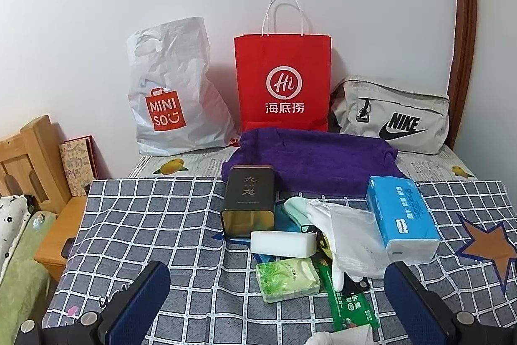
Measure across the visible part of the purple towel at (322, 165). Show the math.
True size ≈ 36.1 cm
Edge pixels: (228, 159), (401, 171)
Size in the image = √((401 − 228)² + (171 − 159)²) = 173 px
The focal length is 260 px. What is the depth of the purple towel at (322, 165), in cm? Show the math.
Distance = focal length × true size / size in the image = 260 × 36.1 / 173 = 54.3 cm
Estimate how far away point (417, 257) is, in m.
0.34
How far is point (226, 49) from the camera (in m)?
0.62
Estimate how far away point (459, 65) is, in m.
0.63
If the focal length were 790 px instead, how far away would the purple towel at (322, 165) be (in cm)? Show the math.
Distance = focal length × true size / size in the image = 790 × 36.1 / 173 = 164.8 cm
